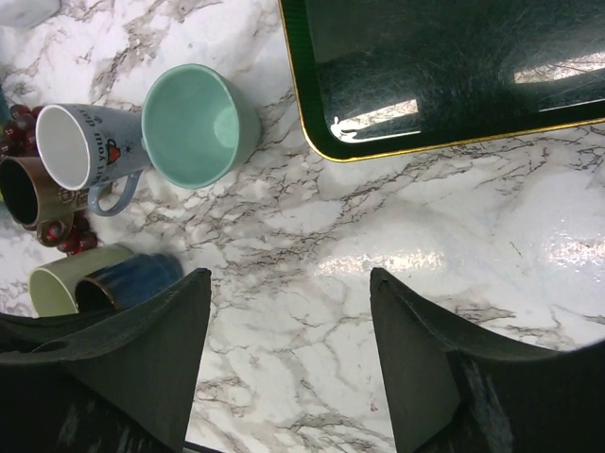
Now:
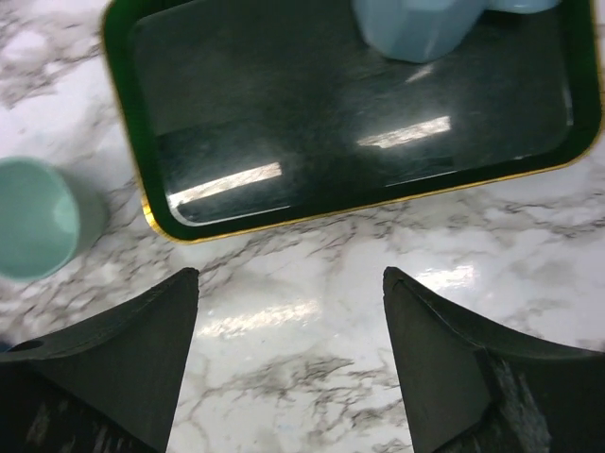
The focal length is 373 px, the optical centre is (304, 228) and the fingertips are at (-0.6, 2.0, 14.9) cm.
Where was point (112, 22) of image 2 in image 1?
out of view
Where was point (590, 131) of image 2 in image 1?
out of view
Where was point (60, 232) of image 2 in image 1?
[219, 145]
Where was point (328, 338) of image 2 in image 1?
[488, 283]
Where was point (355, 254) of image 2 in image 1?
[543, 188]
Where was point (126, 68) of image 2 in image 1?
out of view
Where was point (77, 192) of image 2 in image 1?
[238, 105]
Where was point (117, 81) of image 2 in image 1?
out of view
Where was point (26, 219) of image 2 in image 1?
[192, 131]
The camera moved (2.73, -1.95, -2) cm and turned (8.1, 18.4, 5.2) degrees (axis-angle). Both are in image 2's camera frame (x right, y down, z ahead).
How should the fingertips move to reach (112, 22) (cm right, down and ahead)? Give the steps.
In image 1: out of view, so can't triangulate
Depth ~ 26.2 cm
Right of the camera ~ -13.8 cm
Down from the camera ~ -14.8 cm
From the fingertips = (right, down, depth) - fingertips = (-13.8, -14.8, 26.2) - (-0.6, 2.0, 14.9) = (-13.2, -16.8, 11.3) cm
Is that point where the fingertips would close? no
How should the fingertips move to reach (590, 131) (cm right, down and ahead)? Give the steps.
In image 1: out of view, so can't triangulate
Depth ~ 23.3 cm
Right of the camera ~ 18.1 cm
Down from the camera ~ -6.2 cm
From the fingertips = (right, down, depth) - fingertips = (18.1, -6.2, 23.3) - (-0.6, 2.0, 14.9) = (18.7, -8.2, 8.4) cm
Is that point where the fingertips would close? no
